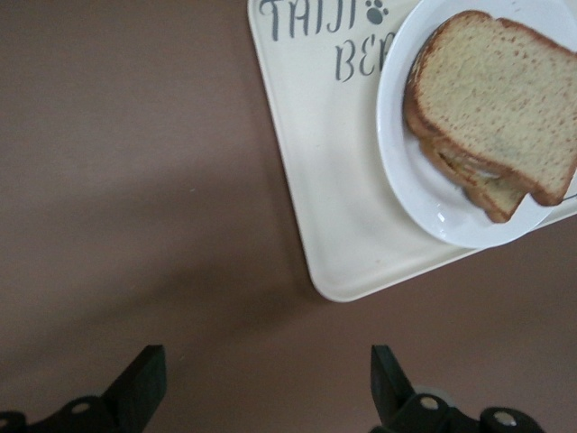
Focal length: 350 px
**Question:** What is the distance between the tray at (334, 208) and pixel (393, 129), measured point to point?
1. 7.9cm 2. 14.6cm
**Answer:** 1.

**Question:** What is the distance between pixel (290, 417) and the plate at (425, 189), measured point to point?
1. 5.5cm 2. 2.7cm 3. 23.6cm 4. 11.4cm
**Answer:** 3.

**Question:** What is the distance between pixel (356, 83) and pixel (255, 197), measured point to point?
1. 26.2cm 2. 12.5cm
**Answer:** 2.

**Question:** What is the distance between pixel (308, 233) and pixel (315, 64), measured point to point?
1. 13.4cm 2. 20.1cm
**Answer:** 1.

